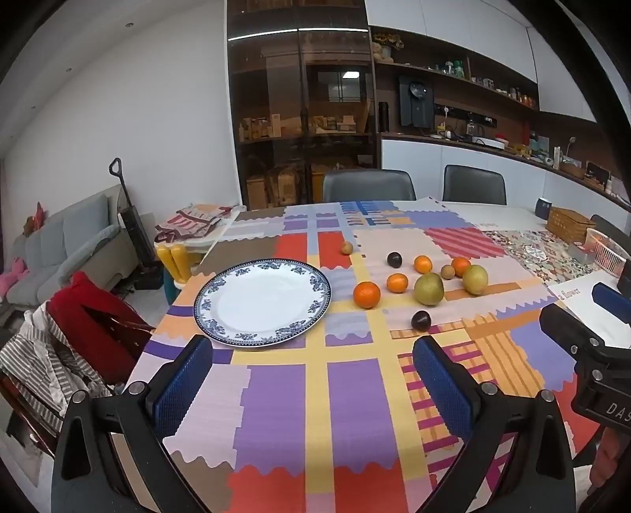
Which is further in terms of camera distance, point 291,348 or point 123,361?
point 123,361

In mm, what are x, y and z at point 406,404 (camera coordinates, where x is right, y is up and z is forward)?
(98, -141, 210)

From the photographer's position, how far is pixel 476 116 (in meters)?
1.330

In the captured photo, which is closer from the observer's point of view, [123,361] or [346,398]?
[346,398]

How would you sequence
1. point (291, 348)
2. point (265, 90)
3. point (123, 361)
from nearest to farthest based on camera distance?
point (291, 348), point (123, 361), point (265, 90)

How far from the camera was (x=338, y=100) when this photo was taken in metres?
1.230

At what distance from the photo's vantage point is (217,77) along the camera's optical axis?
1.215 meters

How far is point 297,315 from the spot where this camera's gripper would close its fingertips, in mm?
210

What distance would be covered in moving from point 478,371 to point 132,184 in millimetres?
2310

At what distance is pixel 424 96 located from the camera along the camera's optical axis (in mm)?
1263

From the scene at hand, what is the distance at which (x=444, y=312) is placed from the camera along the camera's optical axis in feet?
1.055

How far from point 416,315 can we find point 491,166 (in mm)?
1564

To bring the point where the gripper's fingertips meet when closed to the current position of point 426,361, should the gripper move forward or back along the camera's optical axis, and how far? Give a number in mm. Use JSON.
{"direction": "back", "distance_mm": 40}

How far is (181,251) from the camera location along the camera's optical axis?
3.903 ft

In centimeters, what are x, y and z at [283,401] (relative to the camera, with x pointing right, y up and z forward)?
(-3.1, -14.0, 22.7)

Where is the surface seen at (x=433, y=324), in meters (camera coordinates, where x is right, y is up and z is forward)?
(0.170, -0.078, 0.305)

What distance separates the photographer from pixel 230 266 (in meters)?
0.478

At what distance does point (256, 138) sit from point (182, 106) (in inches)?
29.16

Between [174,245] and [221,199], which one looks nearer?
[174,245]

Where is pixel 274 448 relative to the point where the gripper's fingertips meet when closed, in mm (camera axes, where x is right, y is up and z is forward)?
(-36, -135, 50)

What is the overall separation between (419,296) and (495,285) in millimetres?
186

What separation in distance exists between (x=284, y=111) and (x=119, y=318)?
52.97 inches

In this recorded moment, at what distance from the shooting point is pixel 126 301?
1.581 metres

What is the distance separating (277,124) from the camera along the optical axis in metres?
1.247

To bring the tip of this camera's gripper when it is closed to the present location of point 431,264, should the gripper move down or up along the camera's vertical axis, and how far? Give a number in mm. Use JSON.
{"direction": "up", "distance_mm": 42}

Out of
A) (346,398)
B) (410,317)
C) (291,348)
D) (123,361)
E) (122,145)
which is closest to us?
(346,398)

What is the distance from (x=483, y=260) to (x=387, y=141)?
3.226ft
